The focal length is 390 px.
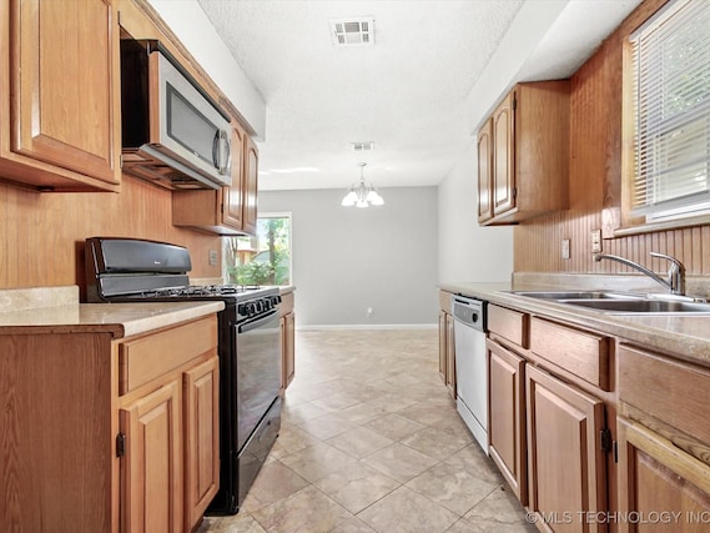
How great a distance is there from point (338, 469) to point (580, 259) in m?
1.77

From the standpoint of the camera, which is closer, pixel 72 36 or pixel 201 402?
pixel 72 36

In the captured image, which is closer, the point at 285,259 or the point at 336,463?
the point at 336,463

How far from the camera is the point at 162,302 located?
156 cm

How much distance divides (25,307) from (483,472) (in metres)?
2.08

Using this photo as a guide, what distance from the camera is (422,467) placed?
2014 mm

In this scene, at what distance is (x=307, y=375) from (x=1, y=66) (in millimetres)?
3249

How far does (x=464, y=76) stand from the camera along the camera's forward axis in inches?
111

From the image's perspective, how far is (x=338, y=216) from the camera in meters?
6.48

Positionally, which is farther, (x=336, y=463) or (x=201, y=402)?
(x=336, y=463)

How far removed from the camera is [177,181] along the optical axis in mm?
2212

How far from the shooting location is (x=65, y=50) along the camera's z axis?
3.80 feet

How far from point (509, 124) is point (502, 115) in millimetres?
168

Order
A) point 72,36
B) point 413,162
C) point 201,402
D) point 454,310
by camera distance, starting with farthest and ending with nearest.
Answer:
point 413,162, point 454,310, point 201,402, point 72,36

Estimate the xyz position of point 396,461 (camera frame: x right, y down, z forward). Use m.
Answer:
(0.22, 1.05, 2.08)

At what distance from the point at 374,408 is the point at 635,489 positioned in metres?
2.11

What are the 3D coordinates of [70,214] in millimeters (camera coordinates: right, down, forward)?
(-1154, -212, 1564)

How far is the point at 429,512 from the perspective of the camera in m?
1.65

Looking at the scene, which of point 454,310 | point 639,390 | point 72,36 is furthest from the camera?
point 454,310

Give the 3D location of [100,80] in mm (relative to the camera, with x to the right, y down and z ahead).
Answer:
(-865, -632, 1312)

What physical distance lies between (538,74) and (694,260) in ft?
4.47

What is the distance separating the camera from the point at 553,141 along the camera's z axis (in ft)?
7.65

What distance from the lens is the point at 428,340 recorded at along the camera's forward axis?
5.40m
